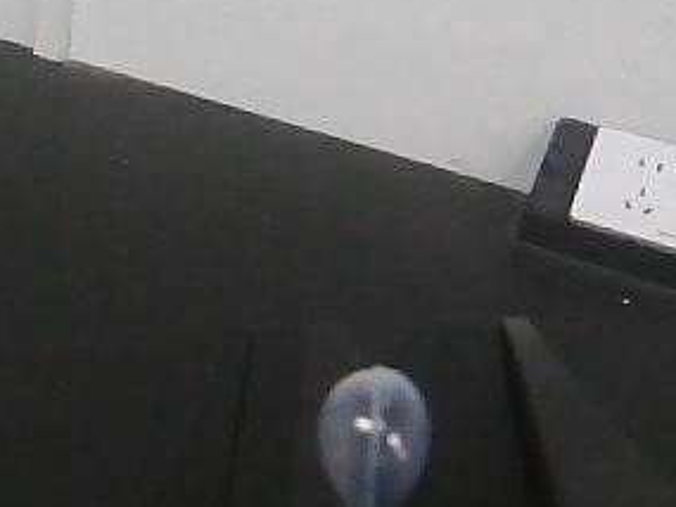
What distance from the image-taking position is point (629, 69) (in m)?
0.836

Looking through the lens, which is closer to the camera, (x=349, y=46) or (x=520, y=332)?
(x=520, y=332)

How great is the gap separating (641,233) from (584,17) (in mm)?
163

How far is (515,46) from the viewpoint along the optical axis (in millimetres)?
859

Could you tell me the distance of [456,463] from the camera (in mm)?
99

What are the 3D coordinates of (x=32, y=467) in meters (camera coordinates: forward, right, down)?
(0.550, -0.137, 0.095)

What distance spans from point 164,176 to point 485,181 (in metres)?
0.250

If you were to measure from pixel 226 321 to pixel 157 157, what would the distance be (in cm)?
21.8

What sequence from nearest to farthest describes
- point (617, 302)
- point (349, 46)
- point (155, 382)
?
point (155, 382)
point (617, 302)
point (349, 46)

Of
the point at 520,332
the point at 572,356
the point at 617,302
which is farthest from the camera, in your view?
the point at 617,302

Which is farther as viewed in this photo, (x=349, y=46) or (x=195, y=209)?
(x=349, y=46)

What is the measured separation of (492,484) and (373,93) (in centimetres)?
83.1

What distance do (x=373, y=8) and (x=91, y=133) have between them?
0.233m

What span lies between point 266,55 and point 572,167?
266mm

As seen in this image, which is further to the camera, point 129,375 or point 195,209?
point 195,209

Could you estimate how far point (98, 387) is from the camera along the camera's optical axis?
60.8 centimetres

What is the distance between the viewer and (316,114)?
93.9 cm

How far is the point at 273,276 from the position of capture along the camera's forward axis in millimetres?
730

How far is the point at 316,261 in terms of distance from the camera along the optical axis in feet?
2.481

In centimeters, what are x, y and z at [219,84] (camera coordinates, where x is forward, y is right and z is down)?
(96.1, -9.8, -13.9)

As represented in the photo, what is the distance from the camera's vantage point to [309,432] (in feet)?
0.319

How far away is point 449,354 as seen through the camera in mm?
112

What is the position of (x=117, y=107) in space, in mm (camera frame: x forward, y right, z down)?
(921, -173, -114)
